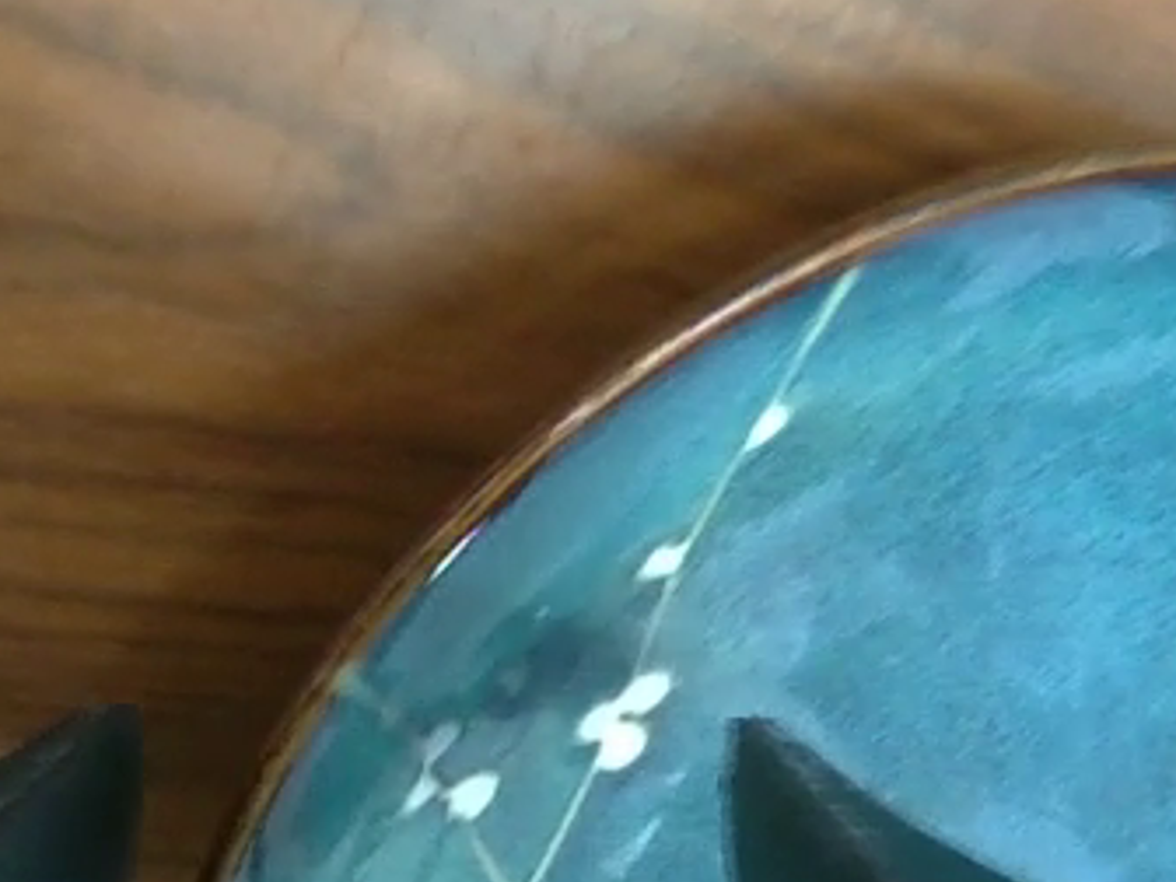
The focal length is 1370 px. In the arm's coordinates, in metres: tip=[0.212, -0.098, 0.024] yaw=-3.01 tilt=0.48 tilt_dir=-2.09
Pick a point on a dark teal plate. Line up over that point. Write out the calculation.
Dark teal plate: pixel (1135, 509)
Spot straight below the gripper: (426, 743)
Gap right in the picture ≈ 0.095 m
Gap up in the picture ≈ 0.012 m
Picture right, in the arm's axes = (cos(yaw), sin(yaw)) = (cos(-3.01), sin(-3.01)) = (-0.991, -0.131)
Picture up, in the arm's axes = (-sin(yaw), cos(yaw)) = (0.131, -0.991)
Move = gap right × picture right + gap up × picture up = 0.095 × (-0.991, -0.131) + 0.012 × (0.131, -0.991) = (-0.093, -0.024) m
Target = tip + move = (0.212, -0.098) + (-0.093, -0.024) = (0.119, -0.122) m
Length of the move = √((-0.093)² + (-0.024)²) = 0.096 m
Already lined up (within 0.02 m)? 0.096 ≥ 0.02, so no
